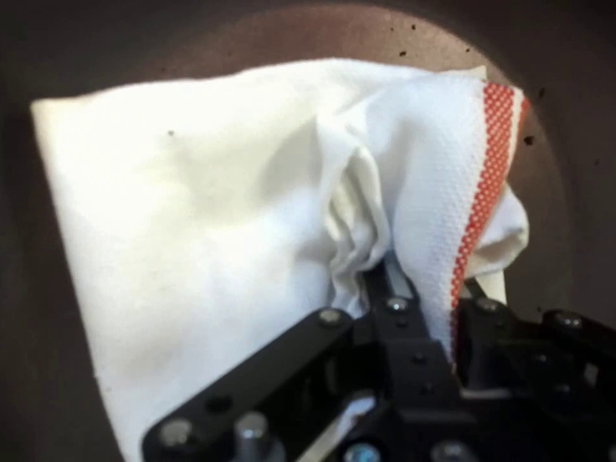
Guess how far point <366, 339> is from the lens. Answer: roughly 120 millimetres
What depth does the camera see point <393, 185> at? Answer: roughly 143 millimetres
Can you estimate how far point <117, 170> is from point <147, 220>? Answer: roughly 19 millimetres
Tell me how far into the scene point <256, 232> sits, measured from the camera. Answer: roughly 169 millimetres
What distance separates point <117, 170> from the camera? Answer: roughly 158 millimetres
